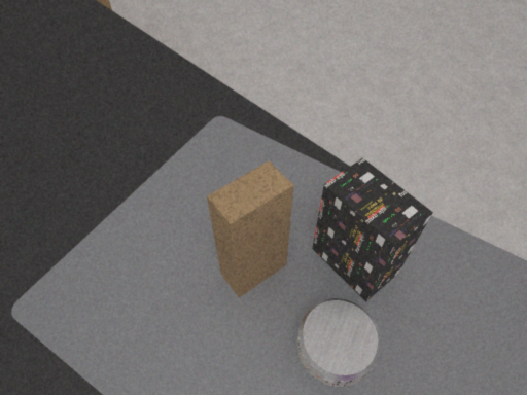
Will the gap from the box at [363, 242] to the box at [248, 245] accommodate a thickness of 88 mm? No
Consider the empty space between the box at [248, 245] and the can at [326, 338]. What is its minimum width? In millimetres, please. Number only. 67
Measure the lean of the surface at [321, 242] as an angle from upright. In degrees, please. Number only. 0
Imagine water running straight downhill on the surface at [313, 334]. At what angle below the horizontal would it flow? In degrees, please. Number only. 0
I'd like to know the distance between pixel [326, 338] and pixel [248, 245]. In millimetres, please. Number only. 127
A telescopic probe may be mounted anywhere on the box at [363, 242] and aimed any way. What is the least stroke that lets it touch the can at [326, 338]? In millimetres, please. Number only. 22
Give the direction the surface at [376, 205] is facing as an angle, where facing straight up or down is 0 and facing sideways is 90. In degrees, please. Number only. 0
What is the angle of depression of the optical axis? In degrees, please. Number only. 53
